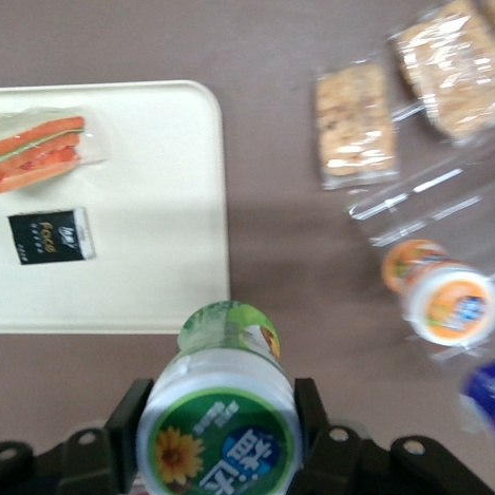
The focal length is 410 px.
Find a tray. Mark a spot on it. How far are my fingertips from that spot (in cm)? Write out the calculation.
Where the fingertips would meet: pixel (227, 393), depth ≈ 15.5 cm
Tray: pixel (153, 200), depth ≈ 42.9 cm
Forward = object depth - fingertip depth = 42.9 - 15.5 = 27.4 cm
Right of the fingertips ≈ -9.5 cm
Down from the fingertips ≈ -11.0 cm
Total distance = √(forward² + right² + down²) = √(27.4² + (-9.5)² + (-11.0)²) = 31.0 cm
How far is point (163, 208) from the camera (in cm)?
43.1
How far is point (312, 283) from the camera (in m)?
0.45
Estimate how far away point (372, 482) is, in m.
0.10
